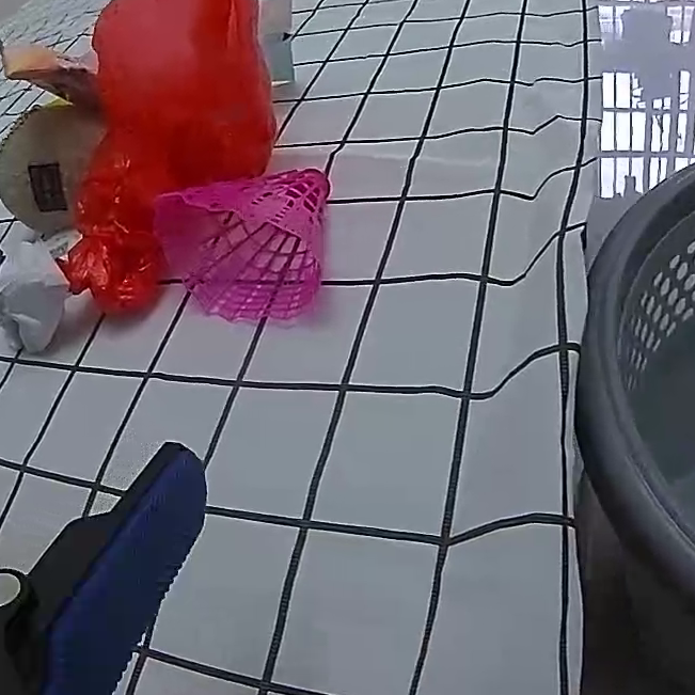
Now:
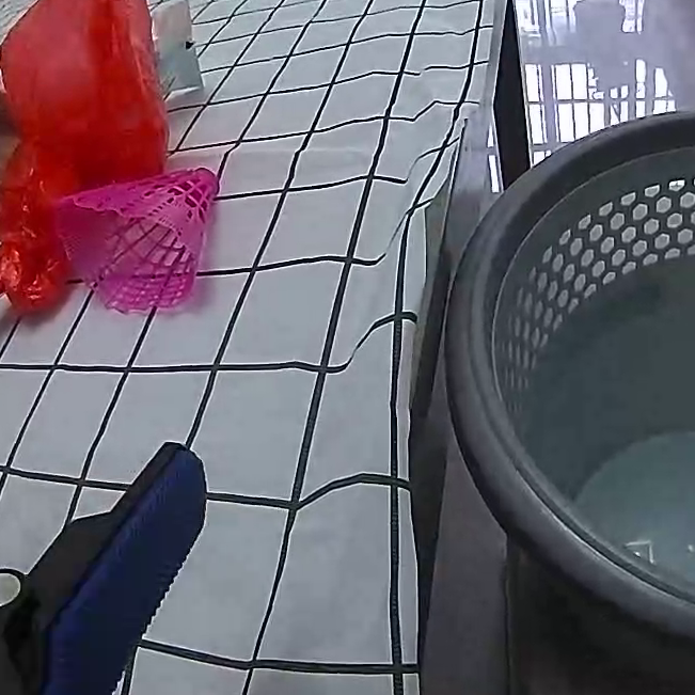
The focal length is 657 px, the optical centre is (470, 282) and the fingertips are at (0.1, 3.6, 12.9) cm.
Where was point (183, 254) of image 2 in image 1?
[295, 260]
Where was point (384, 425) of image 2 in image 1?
[553, 462]
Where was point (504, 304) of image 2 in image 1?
[622, 327]
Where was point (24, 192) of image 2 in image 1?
[117, 184]
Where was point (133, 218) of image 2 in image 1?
[243, 219]
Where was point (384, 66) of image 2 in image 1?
[493, 74]
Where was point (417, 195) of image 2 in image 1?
[563, 217]
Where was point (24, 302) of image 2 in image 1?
[111, 301]
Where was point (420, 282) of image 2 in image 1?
[582, 312]
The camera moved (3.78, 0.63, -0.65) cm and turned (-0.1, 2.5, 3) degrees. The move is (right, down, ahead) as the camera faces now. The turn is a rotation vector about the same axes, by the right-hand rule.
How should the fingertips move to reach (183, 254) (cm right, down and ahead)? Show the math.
Match in image 1: (295, 260)
Lens distortion: too large to triangulate
Estimated depth ≈ 22.6 cm
Right of the camera ≈ -10.6 cm
Down from the camera ≈ -1.0 cm
From the fingertips = (right, down, depth) - fingertips = (-10.6, -1.0, 22.6) - (0.1, 3.6, 12.9) = (-10.7, -4.6, 9.7) cm
Between the fingers? no
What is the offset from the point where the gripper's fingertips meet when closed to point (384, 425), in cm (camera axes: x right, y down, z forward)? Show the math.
Match in image 1: (553, 462)
Lens distortion: small
Corrected for the turn = (553, 462) rotated by (0.1, -2.5, -3) degrees = (533, 456)
Shift in x = 533 - 384 = 149 px
Pixels from centre = 533 - 470 = 63 px
Depth = (focal length * move right - pixels from centre * move ahead) / shift = (657 * 3.78 - 63 * (-0.65)) / 149 = (2483.46 - (-40.95)) / 149 = 2524.41 / 149 = 16.9 cm
Right of the camera ≈ -2.3 cm
Down from the camera ≈ 3.8 cm
From the fingertips = (right, down, depth) - fingertips = (-2.3, 3.8, 16.9) - (0.1, 3.6, 12.9) = (-2.4, 0.2, 4.0) cm
Between the fingers? no
